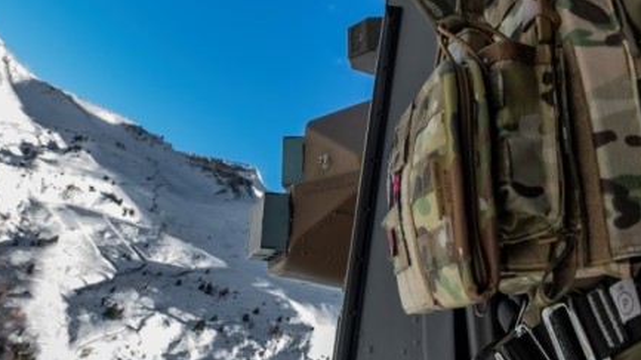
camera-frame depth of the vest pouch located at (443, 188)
about 56.9 cm
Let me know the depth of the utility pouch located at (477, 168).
about 56.7 cm
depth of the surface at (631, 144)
about 53.6 cm
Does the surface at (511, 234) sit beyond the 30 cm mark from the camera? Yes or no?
yes
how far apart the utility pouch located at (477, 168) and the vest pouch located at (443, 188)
about 3.0 cm
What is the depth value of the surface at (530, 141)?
about 56.5 cm
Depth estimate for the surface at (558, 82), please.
about 58.3 cm
